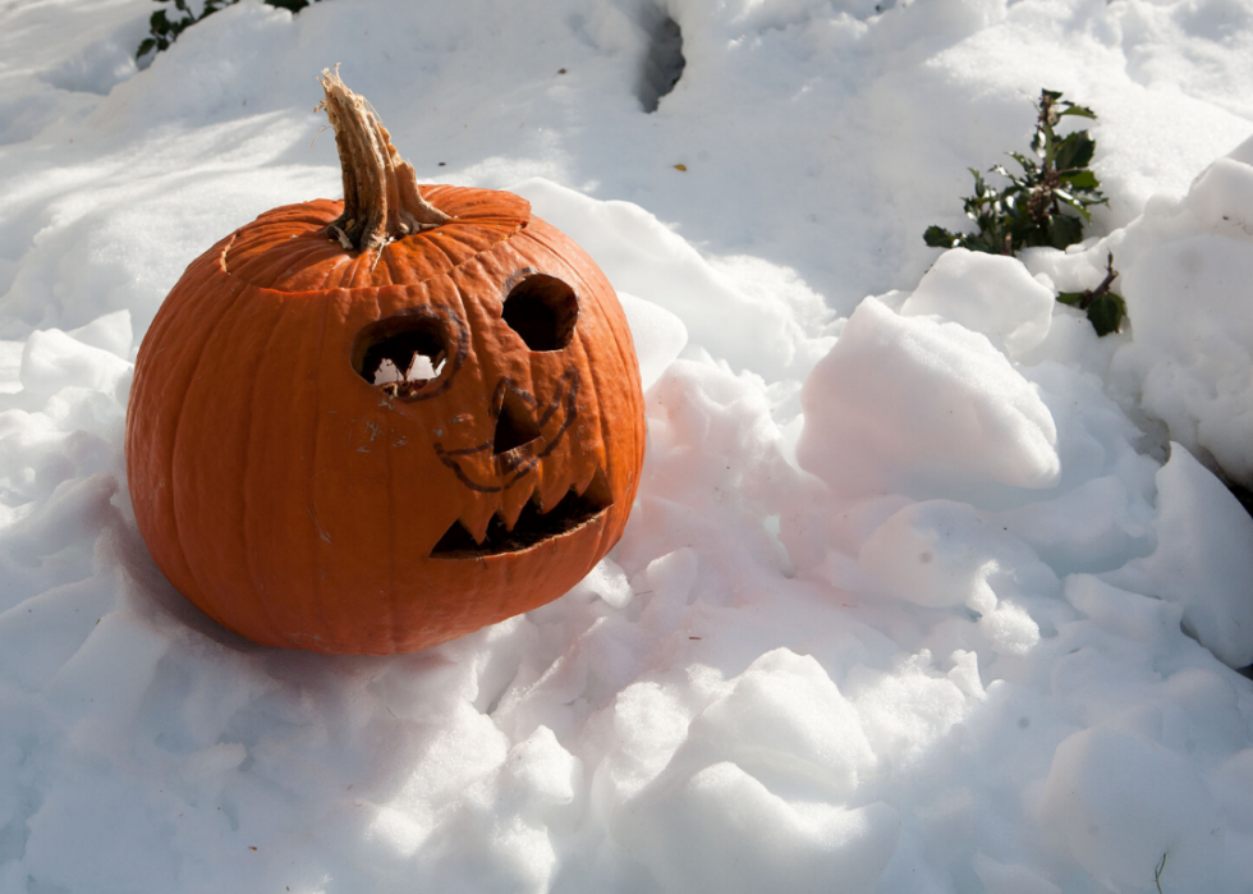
**Question:** Quick check: how far is the pumpkin stem at pixel (371, 175) from the orange pumpkin at pixel (386, 415) in centimeters? Just the number.
**Answer:** 14.3

**Question:** How wide do my fingers need to spread to hold the pumpkin stem at pixel (371, 175) in centimeters? Just the number.
**Answer:** 3.7

**Question:** Quick check: width of the orange pumpkin at pixel (386, 415) in centimeters? Just the number.
**Answer:** 28.3

**Question:** For my lab report, what is the width of the green foliage at pixel (1043, 205) in centimeters? Just the number.
**Answer:** 14.9

**Question:** camera to the pumpkin stem at pixel (371, 175) distance pls
(in centimeters) Just the number.
**Answer:** 70.8

**Question:** What's the span of the pumpkin stem at pixel (371, 175) along its longest direction in centimeters? Just the number.
**Answer:** 10.2

**Question:** Which is the more faraway one, the green foliage at pixel (1043, 205) or the orange pumpkin at pixel (386, 415)?
**Answer:** green foliage

